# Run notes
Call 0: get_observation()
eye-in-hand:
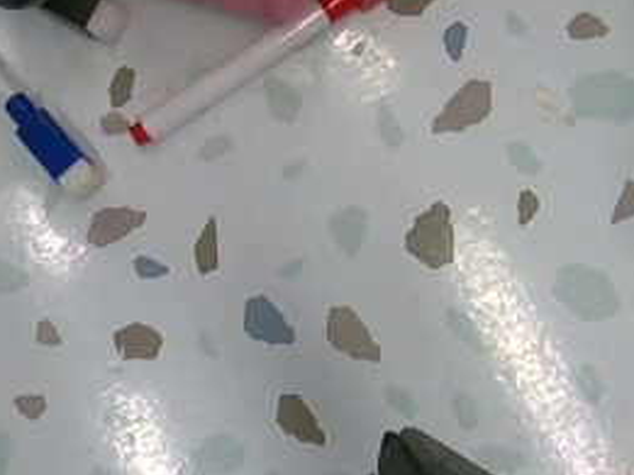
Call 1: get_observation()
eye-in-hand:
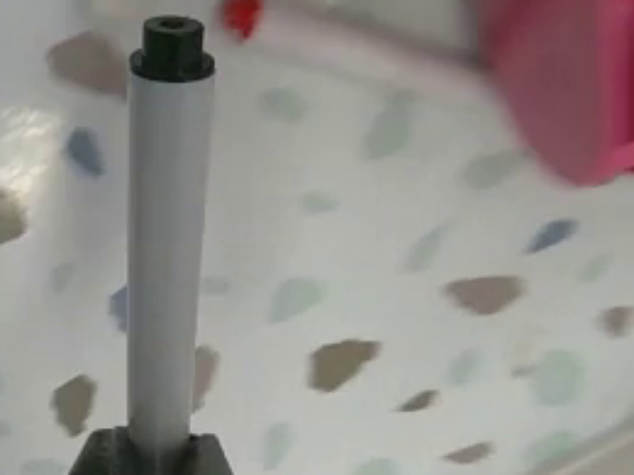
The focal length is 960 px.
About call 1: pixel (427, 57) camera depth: 8.4 in
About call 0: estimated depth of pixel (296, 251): 12.0 in
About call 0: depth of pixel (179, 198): 12.2 in
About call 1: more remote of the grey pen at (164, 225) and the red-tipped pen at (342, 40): the red-tipped pen
